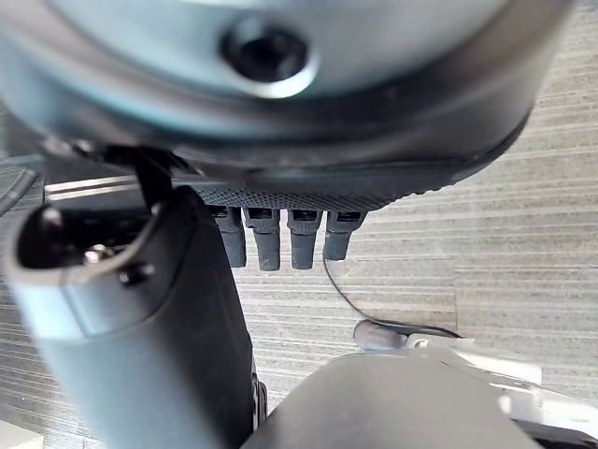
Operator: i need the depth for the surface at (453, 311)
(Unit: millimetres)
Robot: 595 mm.
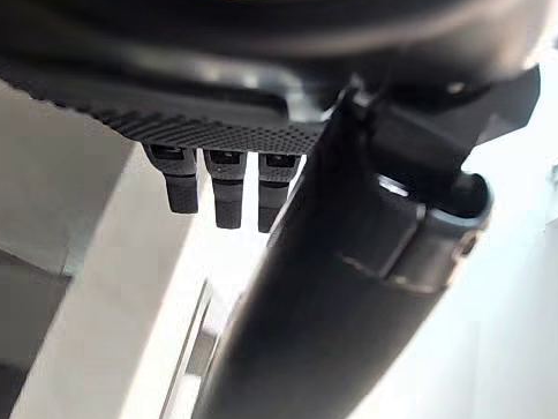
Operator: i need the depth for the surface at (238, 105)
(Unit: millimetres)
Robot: 67 mm.
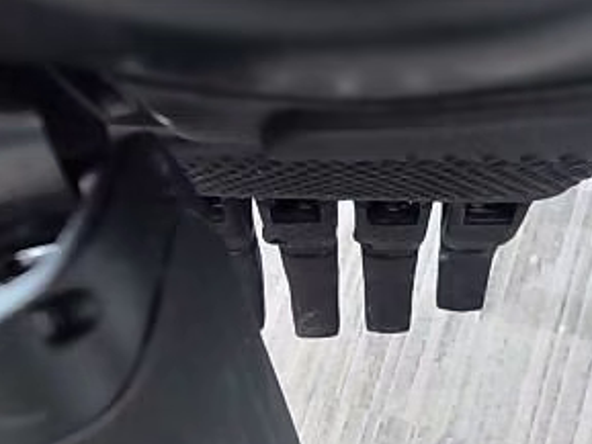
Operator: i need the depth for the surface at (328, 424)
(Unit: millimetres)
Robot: 761 mm.
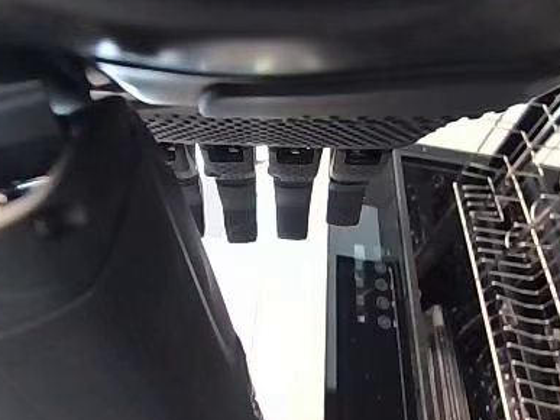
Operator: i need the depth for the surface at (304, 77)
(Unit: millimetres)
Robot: 62 mm.
